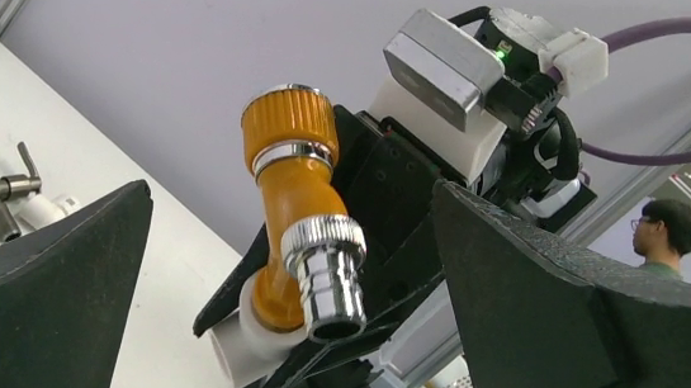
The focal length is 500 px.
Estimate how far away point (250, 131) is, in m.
0.180
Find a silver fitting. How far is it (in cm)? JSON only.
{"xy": [325, 245], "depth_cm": 13.4}
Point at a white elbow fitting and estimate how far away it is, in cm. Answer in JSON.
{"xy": [249, 350], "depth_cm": 21.8}
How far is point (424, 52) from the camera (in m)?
0.188
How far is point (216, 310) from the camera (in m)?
0.224
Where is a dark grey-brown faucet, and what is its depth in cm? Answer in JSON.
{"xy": [4, 189], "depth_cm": 57.0}
